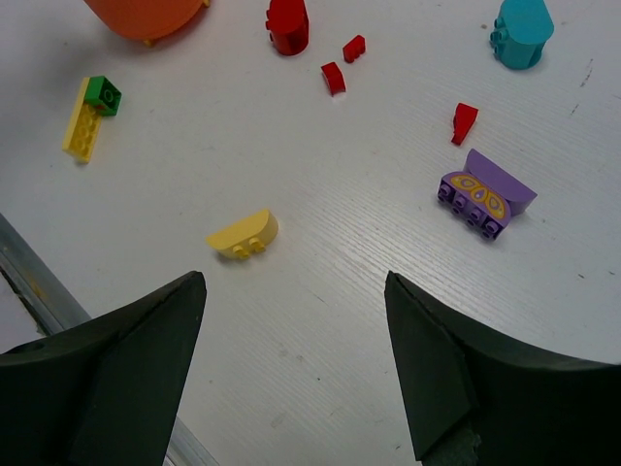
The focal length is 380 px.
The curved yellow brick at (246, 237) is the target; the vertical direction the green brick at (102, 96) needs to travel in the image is down.
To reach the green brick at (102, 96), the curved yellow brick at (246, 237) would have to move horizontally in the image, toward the left.
